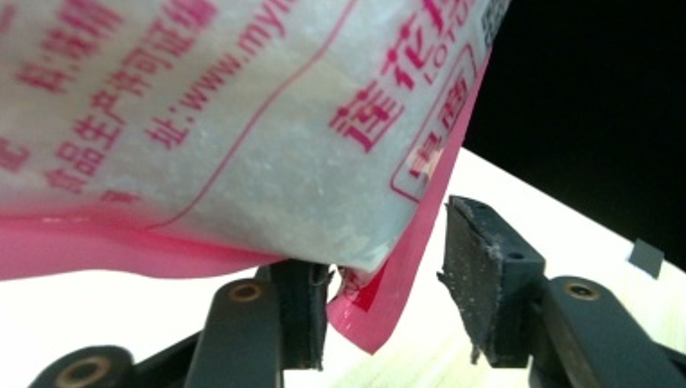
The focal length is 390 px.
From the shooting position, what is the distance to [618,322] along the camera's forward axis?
0.201ft

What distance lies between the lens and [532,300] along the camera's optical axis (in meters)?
0.073

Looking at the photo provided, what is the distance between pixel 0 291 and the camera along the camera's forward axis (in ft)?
0.477

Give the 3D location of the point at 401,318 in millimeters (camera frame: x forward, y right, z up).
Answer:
(178, 27, -58)

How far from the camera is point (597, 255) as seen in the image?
256 mm

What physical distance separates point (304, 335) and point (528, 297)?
0.044m

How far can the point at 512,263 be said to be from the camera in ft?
0.237

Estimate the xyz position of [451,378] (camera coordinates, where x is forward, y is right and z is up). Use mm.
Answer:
(158, 45, -76)

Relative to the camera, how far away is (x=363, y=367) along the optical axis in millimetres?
154

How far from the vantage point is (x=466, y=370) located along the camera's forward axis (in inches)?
6.41

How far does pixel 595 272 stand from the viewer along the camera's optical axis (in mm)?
240

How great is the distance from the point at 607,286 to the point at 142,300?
0.254 meters

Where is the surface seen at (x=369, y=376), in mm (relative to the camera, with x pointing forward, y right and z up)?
(151, 10, -71)

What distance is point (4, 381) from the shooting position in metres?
0.122
